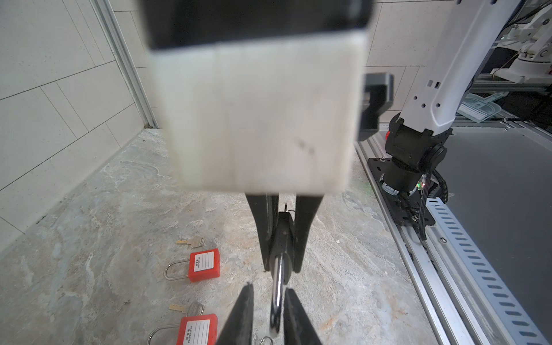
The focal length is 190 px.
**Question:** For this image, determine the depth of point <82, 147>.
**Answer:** 517mm

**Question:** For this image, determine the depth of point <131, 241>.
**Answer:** 367mm

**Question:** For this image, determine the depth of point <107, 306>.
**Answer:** 287mm

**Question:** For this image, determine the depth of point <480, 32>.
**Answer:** 242mm

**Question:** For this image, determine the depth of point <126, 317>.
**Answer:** 277mm

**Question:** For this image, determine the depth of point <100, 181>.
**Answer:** 494mm

